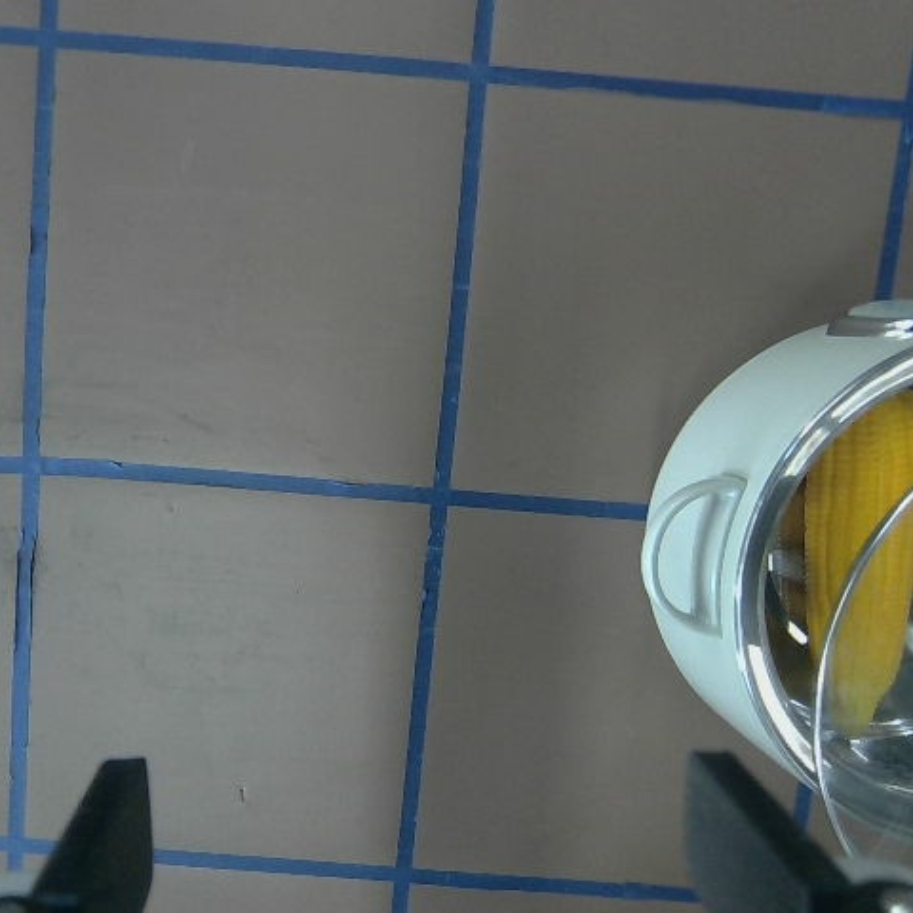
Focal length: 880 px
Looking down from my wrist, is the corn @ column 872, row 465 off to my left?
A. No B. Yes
A
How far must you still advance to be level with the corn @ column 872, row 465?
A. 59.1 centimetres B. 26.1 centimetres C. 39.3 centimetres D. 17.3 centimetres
B
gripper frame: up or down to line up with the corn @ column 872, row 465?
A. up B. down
A
